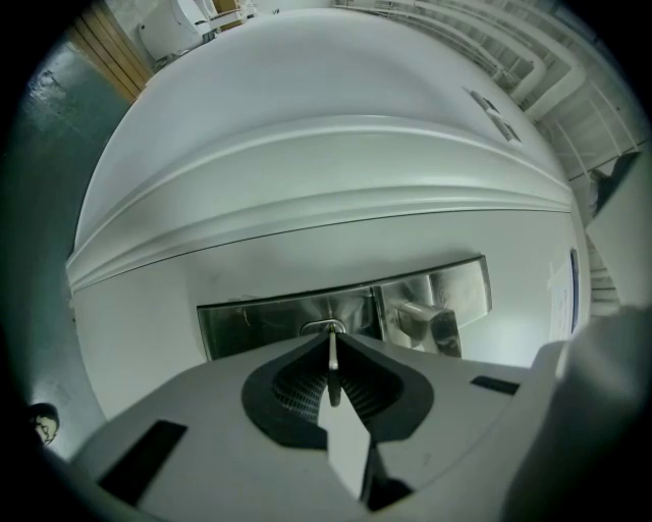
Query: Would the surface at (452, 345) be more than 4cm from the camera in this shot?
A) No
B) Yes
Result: B
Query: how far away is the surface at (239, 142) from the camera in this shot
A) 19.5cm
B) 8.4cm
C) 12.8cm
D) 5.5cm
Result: C
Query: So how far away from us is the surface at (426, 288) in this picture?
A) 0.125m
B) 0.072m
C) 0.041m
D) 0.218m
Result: A
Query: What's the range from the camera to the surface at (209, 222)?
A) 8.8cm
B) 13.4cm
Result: B
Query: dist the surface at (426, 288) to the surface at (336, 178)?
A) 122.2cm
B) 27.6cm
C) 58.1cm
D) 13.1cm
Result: D
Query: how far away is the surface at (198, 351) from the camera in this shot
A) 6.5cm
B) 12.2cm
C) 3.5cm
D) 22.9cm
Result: B
